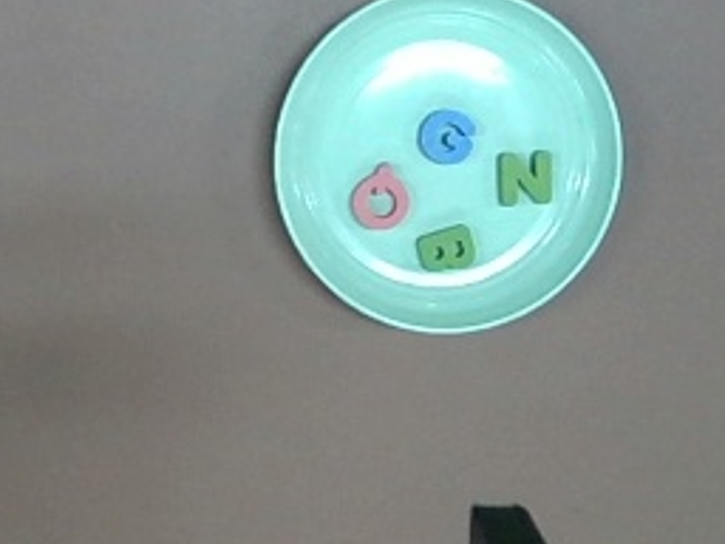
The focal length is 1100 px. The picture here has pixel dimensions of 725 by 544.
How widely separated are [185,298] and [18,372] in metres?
0.107

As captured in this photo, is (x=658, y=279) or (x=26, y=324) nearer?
(x=26, y=324)

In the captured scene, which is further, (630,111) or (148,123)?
(630,111)

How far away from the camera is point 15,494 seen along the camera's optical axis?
0.649 metres

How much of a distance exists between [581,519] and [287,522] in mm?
177

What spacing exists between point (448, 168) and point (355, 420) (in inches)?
6.27

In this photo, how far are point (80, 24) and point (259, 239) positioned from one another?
0.162 metres

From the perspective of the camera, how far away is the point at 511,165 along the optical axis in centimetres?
64.9

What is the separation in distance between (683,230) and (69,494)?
0.395m

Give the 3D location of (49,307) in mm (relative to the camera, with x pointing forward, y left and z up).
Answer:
(631, 183, -21)

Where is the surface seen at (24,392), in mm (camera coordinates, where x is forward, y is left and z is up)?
(638, 199, -71)

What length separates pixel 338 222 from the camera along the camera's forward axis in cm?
63.9

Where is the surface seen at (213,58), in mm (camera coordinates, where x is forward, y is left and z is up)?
(618, 86, 123)

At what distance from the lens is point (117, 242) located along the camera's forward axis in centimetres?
63.0

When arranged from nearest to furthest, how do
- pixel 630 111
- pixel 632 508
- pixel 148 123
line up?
pixel 148 123 → pixel 630 111 → pixel 632 508

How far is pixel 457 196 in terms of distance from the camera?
25.53 inches

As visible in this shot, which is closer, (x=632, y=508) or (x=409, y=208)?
(x=409, y=208)

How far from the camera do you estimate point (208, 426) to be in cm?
65.8

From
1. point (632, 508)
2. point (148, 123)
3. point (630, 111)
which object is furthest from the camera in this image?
point (632, 508)

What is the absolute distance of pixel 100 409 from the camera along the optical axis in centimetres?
64.7

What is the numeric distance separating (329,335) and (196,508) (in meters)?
0.130

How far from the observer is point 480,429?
26.88 inches

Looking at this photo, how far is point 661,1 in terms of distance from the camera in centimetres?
65.0
